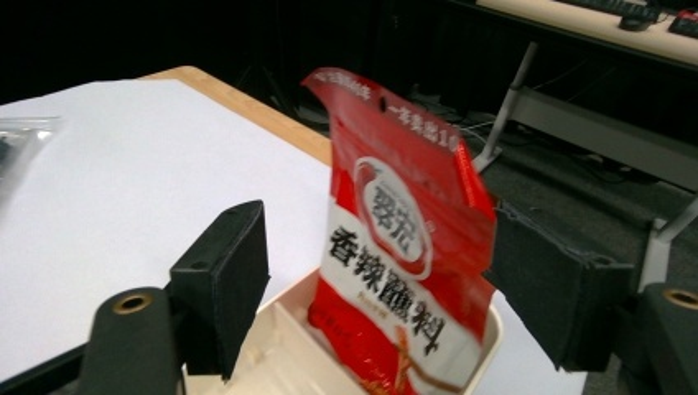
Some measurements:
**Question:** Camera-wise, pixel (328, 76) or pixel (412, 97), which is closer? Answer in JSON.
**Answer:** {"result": "pixel (328, 76)"}

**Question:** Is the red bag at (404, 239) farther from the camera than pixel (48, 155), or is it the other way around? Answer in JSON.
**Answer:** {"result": "pixel (48, 155)"}

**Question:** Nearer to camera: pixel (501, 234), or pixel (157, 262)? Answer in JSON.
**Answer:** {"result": "pixel (501, 234)"}

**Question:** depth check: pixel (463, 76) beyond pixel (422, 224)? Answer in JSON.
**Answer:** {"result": true}

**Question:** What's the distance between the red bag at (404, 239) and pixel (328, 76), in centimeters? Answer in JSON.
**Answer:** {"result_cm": 10.6}

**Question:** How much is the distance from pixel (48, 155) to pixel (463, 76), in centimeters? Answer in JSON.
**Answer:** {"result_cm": 198.1}

